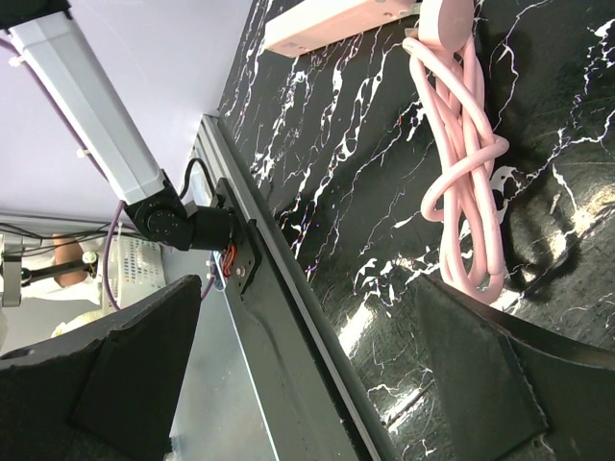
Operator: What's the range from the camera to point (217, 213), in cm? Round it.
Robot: 53 cm
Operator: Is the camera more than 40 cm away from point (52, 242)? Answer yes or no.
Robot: yes
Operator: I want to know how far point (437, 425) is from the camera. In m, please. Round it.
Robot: 0.25 m
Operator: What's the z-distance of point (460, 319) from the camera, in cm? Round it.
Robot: 10 cm
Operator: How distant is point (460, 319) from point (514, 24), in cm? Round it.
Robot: 22 cm
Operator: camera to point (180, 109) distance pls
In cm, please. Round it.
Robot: 72 cm
